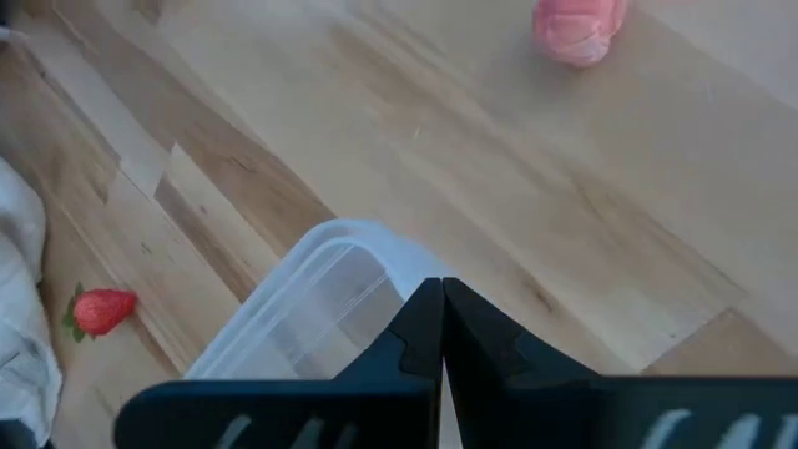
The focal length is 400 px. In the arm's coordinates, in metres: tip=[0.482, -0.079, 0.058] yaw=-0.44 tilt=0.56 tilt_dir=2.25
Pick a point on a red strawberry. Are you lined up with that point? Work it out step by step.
Red strawberry: pixel (104, 306)
Spot straight below the gripper: (502, 260)
Gap right in the picture ≈ -0.255 m
Gap up in the picture ≈ -0.053 m
Picture right, in the arm's axes = (cos(yaw), sin(yaw)) = (cos(-0.44), sin(-0.44)) = (0.905, -0.426)
Picture up, in the arm's axes = (-sin(yaw), cos(yaw)) = (0.426, 0.905)
Move = gap right · picture right + gap up · picture up = -0.255 · (0.905, -0.426) + (-0.053) · (0.426, 0.905) = (-0.253, 0.061) m
Target = tip + move = (0.482, -0.079) + (-0.253, 0.061) = (0.229, -0.018) m
Length of the move = √((-0.253)² + 0.061²) = 0.260 m
Lined up (within 0.02 m)? 0.260 ≥ 0.02, so no
